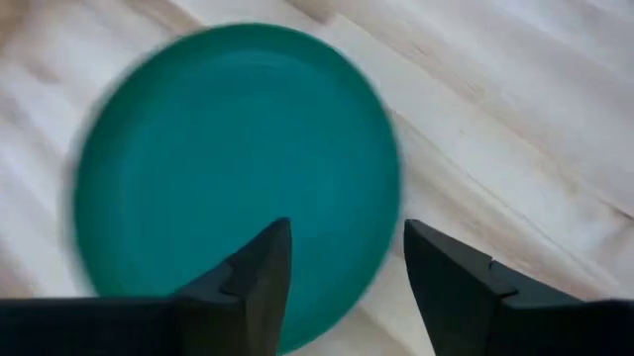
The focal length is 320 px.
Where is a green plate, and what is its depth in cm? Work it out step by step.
Pixel: (241, 136)
Edges: (92, 129), (394, 224)
Size in the image = √((394 - 92)² + (224 - 129)²) = 317 px
Real size ≈ 25.2 cm
Depth = focal length × real size / size in the image = 320 × 25.2 / 317 = 25.4 cm
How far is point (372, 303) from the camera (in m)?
0.241
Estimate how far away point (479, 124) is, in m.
0.258
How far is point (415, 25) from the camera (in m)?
0.283
